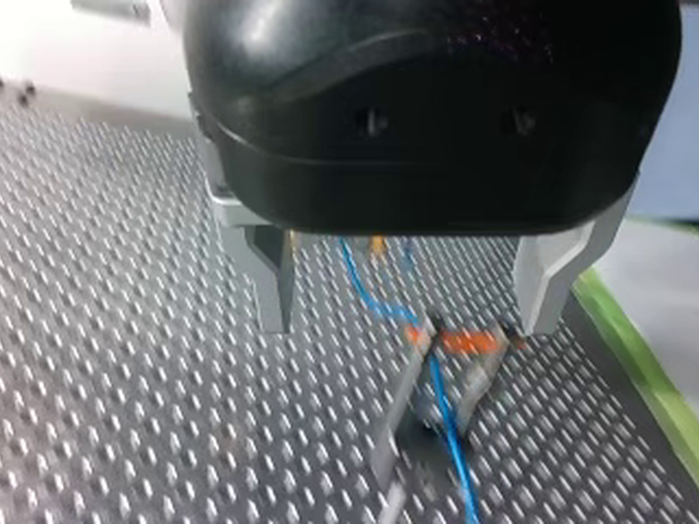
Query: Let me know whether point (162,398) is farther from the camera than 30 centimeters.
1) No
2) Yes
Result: 2
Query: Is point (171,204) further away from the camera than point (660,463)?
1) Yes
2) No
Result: 1
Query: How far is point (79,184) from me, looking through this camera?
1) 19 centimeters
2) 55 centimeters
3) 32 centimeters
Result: 2
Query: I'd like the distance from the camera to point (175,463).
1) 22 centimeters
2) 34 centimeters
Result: 2
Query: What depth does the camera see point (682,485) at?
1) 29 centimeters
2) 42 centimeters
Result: 2
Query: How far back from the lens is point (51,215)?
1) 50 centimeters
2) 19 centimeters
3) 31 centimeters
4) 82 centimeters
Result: 1
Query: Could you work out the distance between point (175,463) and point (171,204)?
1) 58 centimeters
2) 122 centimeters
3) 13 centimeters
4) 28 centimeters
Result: 4
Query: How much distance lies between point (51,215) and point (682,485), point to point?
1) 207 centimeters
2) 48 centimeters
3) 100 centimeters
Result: 2
